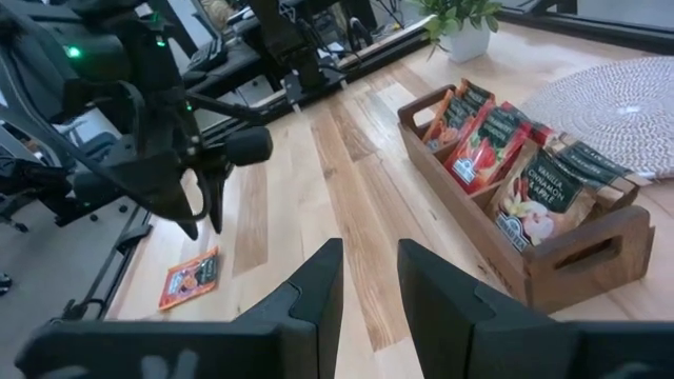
Say how far the tool tip is from the tray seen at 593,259.
(A) 17.2 cm
(B) 28.5 cm
(C) 47.1 cm

(A)

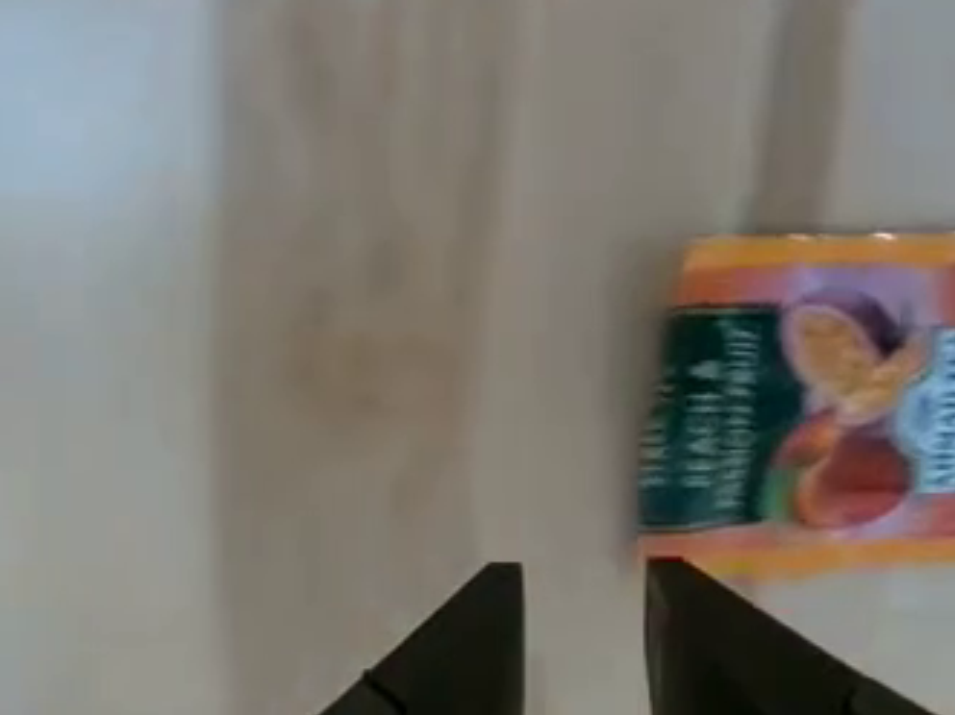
Say how far the tool tip is from the orange peach tea sachet.
(A) 8.9 cm
(B) 13.3 cm

(A)

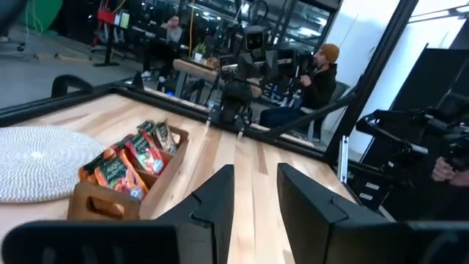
Say how far the tool tip is from the tray seen at 139,209.
(A) 9.4 cm
(B) 4.4 cm
(C) 19.9 cm

(C)

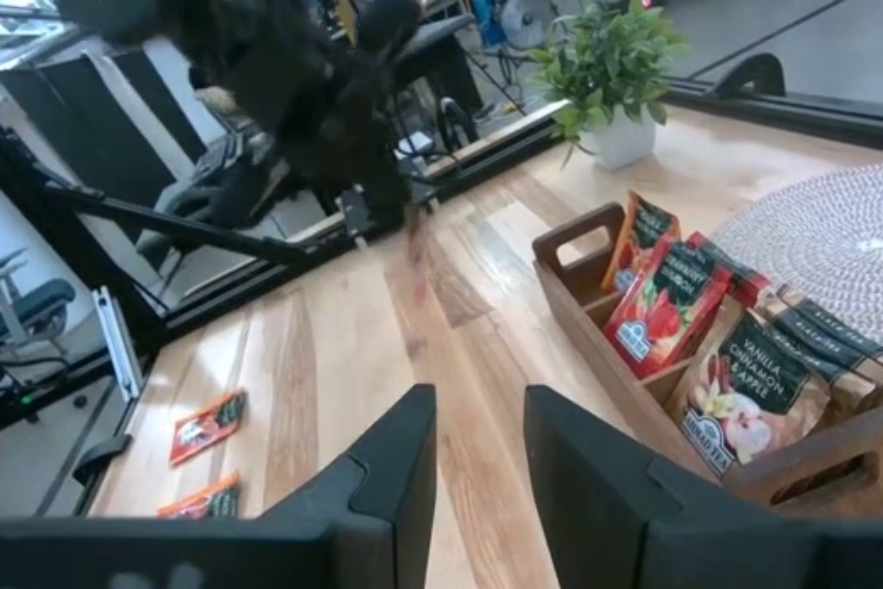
Say how far the tool tip is from the tray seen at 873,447.
(A) 33.2 cm
(B) 17.2 cm

(B)

